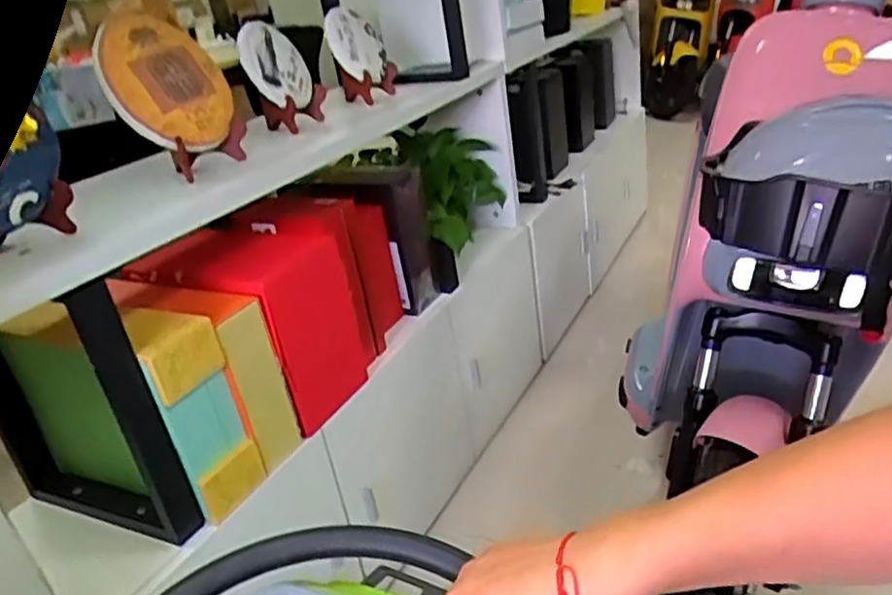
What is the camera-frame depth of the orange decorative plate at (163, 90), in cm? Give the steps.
Edge pixels: (102, 22), (222, 143)
Actual size across the line of sight ≈ 22.5 cm
Size in pixels = √((222 - 102)² + (143 - 22)²) = 170 px
Focal length ≈ 700 px
Distance from the camera = focal length × actual size / size in pixels = 700 × 22.5 / 170 = 92.6 cm
